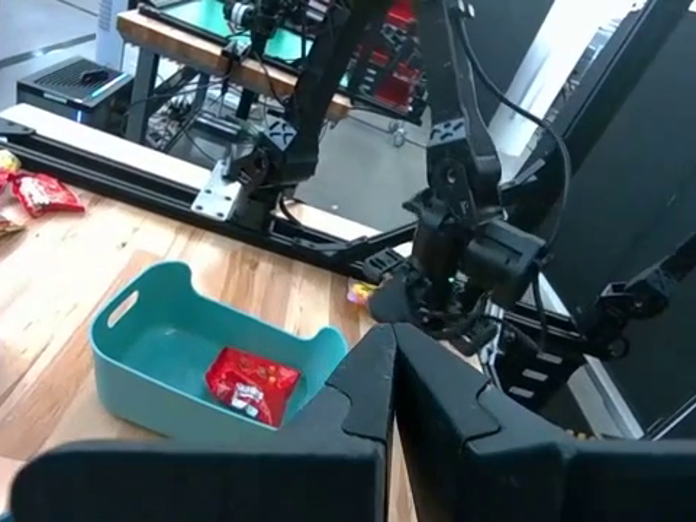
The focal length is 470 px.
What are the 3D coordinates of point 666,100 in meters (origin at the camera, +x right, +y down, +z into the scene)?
(1.600, -0.806, 2.322)

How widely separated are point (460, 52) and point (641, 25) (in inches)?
9.58

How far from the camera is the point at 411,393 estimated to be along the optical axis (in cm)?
8.5

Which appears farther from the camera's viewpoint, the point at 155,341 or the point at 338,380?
the point at 155,341

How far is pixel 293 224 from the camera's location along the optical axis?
0.713 meters

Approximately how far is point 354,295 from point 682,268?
1.460 ft

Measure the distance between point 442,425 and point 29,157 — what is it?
0.708m

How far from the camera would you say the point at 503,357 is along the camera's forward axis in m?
0.710

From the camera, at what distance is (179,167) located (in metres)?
0.754

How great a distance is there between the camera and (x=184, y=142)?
2.216 metres

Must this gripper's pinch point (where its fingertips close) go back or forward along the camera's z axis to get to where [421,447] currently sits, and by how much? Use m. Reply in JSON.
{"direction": "back", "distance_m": 0.030}

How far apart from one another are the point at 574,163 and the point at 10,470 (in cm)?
66.0

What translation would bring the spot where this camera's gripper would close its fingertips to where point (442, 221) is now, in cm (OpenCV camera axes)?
(8.4, -6.0, 36.5)

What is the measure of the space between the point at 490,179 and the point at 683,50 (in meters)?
2.628

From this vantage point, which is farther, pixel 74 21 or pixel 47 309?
pixel 74 21

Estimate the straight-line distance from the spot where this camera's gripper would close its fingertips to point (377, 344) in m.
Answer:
0.019

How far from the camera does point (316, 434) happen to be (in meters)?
0.058

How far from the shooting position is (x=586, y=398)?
1939 mm

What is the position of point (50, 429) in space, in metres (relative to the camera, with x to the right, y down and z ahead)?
(-0.229, 0.130, 0.358)

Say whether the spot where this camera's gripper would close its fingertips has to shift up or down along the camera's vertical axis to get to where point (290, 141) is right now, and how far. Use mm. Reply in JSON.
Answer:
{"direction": "up", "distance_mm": 171}

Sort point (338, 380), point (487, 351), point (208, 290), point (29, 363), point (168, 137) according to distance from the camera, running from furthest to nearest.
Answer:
point (168, 137)
point (487, 351)
point (208, 290)
point (29, 363)
point (338, 380)

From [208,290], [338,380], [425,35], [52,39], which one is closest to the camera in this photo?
[338,380]

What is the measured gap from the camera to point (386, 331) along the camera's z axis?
0.330ft

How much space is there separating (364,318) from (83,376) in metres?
0.339

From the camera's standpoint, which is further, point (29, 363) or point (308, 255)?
point (308, 255)

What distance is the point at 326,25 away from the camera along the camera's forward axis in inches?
21.19

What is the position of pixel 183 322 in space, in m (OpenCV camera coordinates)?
(-0.169, 0.063, 0.484)
